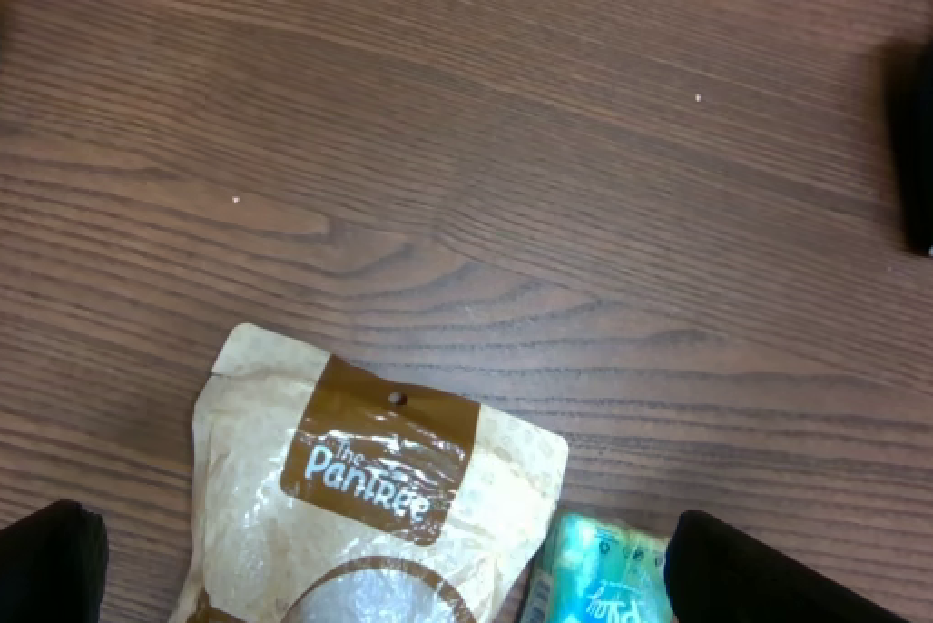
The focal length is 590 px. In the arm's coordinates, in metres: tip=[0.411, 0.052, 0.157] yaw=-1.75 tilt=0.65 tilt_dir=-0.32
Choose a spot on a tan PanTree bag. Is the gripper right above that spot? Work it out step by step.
Tan PanTree bag: at (363, 529)
Where the gripper would land: (342, 479)
Error right in the picture ≈ 0.009 m
Error up in the picture ≈ -0.019 m
Picture right, in the arm's axes = (cos(yaw), sin(yaw)) = (cos(-1.75), sin(-1.75)) = (-0.178, -0.984)
Picture up, in the arm's axes = (-sin(yaw), cos(yaw)) = (0.984, -0.178)
Move = error right · picture right + error up · picture up = 0.009 · (-0.178, -0.984) + (-0.019) · (0.984, -0.178) = (-0.020, -0.005) m
New position = tip + move = (0.411, 0.052) + (-0.020, -0.005) = (0.391, 0.047) m
Distance to move = √((-0.020)² + (-0.005)²) = 0.021 m
Lined up (within 0.02 m)? 0.021 ≥ 0.02, so no
